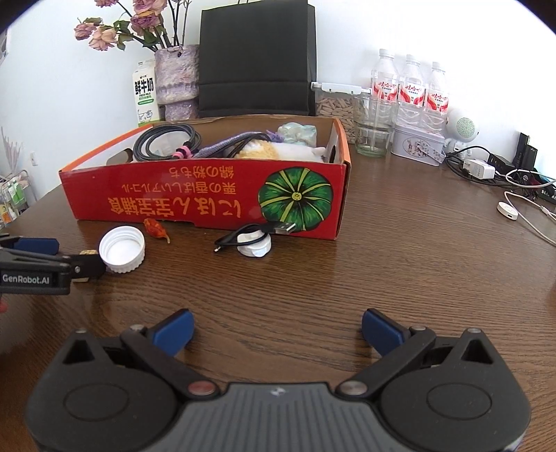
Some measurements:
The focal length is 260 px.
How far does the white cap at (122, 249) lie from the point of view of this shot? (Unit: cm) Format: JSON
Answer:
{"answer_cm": 18.9}
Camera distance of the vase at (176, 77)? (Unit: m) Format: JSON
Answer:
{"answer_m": 0.472}
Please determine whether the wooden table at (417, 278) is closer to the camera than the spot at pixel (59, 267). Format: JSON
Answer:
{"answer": false}
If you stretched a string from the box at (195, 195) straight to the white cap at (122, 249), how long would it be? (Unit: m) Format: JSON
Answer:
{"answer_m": 0.080}
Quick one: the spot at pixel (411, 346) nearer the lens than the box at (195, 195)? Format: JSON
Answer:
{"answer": true}
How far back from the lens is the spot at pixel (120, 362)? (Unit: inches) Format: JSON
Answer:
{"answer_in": 2.9}
